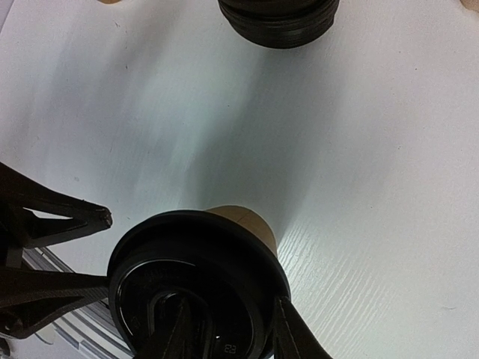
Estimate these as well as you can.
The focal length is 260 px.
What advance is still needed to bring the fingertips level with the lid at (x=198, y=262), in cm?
approximately 0.6cm
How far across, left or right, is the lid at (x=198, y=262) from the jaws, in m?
left by 0.012m
